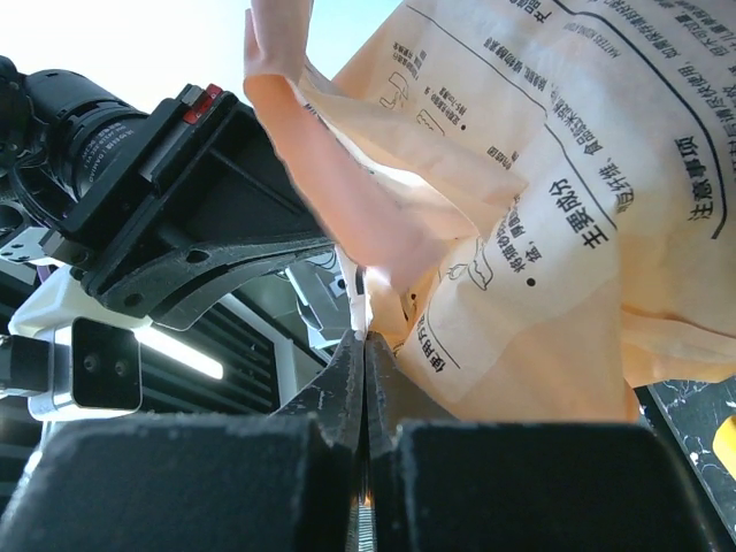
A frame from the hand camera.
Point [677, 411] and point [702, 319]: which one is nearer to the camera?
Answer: point [702, 319]
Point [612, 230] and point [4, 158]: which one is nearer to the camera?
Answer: point [612, 230]
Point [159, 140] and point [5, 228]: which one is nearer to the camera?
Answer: point [159, 140]
